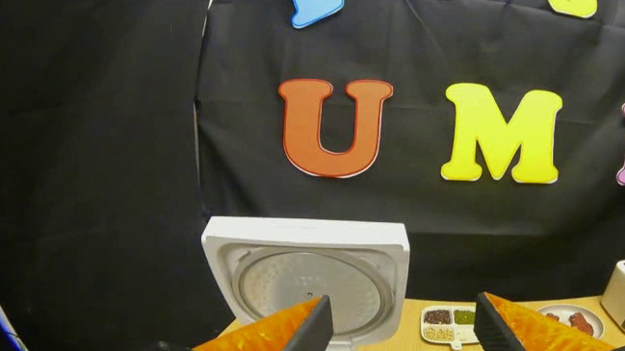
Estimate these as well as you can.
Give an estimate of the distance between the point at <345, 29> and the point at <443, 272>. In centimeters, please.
Around 84.4 cm.
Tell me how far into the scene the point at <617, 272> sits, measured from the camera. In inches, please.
Somewhere near 16.5 in.
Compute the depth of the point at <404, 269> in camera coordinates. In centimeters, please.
Estimated at 30.6 cm.
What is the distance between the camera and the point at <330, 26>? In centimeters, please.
78.0 cm.
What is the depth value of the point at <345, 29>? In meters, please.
It's roughly 0.770 m from the lens.
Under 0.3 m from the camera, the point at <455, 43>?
no
